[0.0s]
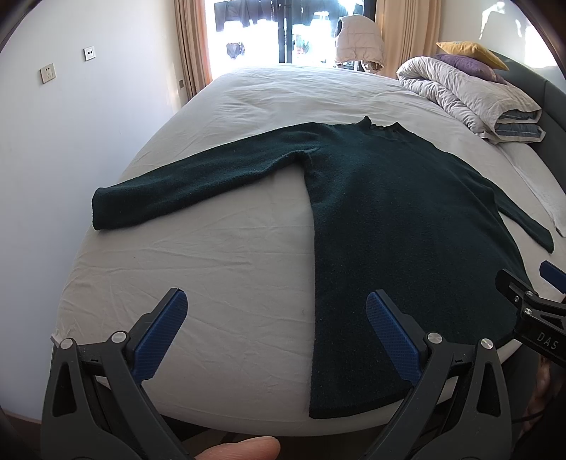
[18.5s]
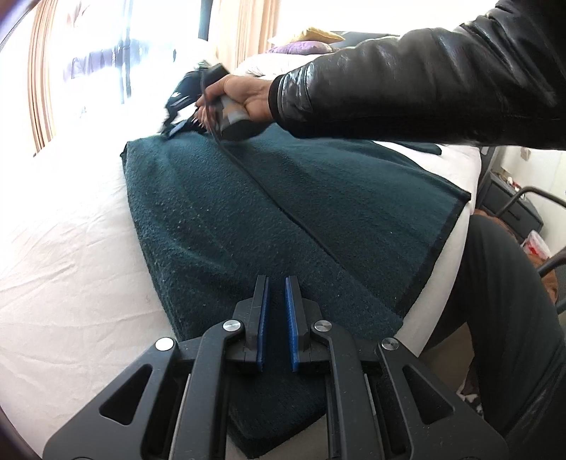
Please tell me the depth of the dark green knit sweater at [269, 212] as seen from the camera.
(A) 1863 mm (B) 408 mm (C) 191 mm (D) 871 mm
(C)
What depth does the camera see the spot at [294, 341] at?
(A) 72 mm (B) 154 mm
(A)
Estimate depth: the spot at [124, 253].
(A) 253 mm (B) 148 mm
(B)
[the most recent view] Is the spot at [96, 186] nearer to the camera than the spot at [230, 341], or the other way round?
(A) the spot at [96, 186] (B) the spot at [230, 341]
(B)
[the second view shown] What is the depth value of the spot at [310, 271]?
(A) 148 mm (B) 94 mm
(A)
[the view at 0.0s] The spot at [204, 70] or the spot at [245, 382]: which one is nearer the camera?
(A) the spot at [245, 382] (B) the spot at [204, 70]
(A)
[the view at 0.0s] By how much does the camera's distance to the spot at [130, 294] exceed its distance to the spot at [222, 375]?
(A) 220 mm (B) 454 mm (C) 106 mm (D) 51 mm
(D)
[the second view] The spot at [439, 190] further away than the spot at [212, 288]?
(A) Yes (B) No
(A)
